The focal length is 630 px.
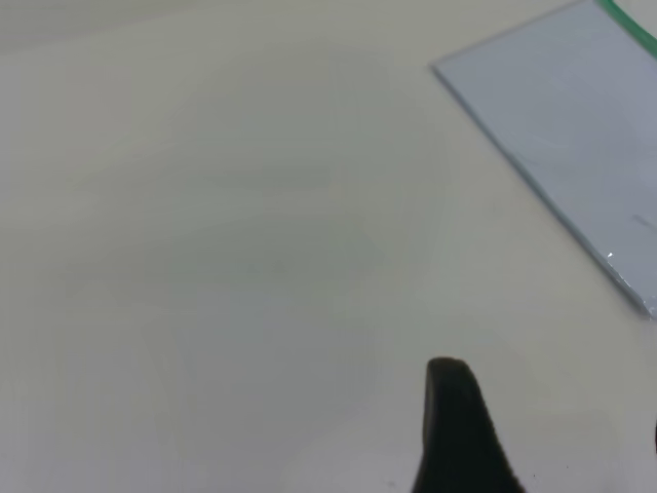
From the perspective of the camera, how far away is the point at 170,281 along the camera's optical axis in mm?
500

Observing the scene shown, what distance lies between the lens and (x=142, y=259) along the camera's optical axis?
1.660 ft

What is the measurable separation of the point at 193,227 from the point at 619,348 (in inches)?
14.15

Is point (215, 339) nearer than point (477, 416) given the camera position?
No

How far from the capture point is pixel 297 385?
1.561 feet

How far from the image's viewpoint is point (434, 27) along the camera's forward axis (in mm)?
639

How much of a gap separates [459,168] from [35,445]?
0.405m

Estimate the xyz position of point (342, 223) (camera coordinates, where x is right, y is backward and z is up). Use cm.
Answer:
(0.6, -53.6, 2.6)

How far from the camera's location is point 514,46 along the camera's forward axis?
631 millimetres

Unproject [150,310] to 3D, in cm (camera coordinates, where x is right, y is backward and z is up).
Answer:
(-14.3, -49.0, -4.4)

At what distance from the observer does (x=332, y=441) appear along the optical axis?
462mm

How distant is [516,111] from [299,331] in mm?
299

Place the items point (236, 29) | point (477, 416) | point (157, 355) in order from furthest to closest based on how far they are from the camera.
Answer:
1. point (236, 29)
2. point (157, 355)
3. point (477, 416)

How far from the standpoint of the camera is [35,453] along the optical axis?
442mm

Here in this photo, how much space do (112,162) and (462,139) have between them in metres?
0.312

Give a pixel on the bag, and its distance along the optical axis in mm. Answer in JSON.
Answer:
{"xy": [575, 113], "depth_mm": 601}

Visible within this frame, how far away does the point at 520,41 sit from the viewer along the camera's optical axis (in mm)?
635
